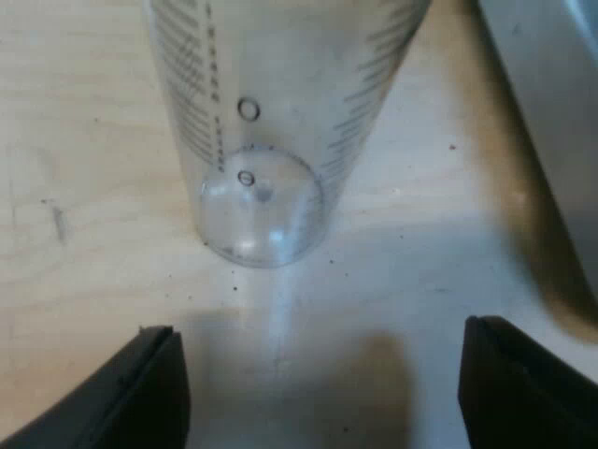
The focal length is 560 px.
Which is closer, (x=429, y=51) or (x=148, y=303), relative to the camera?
(x=148, y=303)

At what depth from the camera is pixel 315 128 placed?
99 mm

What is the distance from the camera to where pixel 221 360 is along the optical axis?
0.490 ft

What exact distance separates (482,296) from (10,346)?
128mm

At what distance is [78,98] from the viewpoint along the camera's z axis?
0.178 m

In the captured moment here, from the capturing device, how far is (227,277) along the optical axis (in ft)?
0.523

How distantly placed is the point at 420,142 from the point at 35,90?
123 millimetres

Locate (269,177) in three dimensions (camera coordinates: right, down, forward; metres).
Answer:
(-0.007, -0.012, 0.115)

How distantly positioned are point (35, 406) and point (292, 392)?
0.208ft

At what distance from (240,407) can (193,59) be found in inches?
3.63

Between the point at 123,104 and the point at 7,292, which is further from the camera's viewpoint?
the point at 123,104

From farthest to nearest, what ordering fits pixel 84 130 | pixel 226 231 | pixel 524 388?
pixel 84 130
pixel 226 231
pixel 524 388

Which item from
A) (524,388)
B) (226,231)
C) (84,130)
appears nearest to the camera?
(524,388)

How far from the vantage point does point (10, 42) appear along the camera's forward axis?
0.604 ft

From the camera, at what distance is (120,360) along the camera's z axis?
9.9 cm

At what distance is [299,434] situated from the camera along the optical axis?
14.4 cm

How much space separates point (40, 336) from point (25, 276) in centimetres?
1.8

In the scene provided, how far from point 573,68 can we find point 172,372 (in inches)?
4.83

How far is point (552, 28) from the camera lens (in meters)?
0.153

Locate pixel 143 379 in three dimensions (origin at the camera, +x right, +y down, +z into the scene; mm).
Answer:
(-27, 23, 94)

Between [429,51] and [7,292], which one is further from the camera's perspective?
[429,51]

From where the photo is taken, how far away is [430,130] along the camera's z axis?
7.45 inches

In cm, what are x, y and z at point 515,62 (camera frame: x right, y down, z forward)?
(6.2, -5.3, 17.0)
